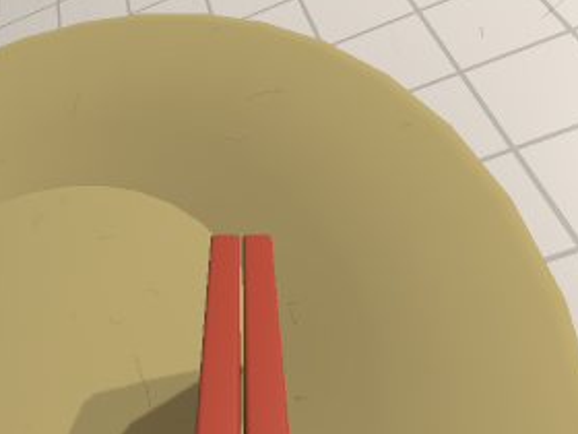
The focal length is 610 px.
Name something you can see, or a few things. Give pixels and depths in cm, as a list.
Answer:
- plate (56, 325): 13.9 cm

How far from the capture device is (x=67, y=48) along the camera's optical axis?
0.577 feet

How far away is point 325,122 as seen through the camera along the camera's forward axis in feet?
0.45

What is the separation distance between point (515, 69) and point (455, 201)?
0.06m

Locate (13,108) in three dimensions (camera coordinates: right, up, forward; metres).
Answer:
(-0.082, 0.032, 0.175)

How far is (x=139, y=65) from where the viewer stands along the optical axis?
16.7 centimetres

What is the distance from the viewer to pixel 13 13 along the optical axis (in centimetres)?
23.3

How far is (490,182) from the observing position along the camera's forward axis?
0.375 feet

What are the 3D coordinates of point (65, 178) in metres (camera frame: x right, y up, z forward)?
(-0.062, 0.011, 0.165)

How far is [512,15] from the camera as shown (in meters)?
0.17

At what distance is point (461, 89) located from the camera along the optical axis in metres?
0.15

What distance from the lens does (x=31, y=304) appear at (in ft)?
0.47
